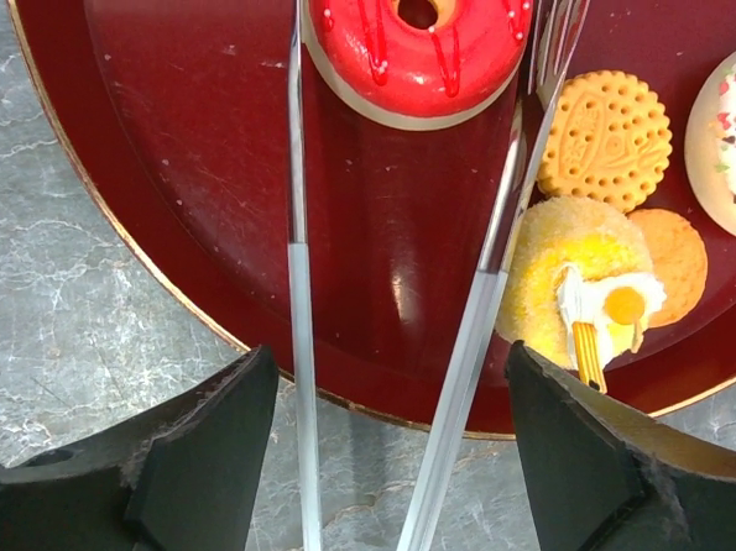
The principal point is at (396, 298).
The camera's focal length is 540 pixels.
> Using camera axes x right, y down, z forward, what displacement in millimetres would take the gripper's fingertips to the pink sugared pastry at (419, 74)?
(8, -76, -8)
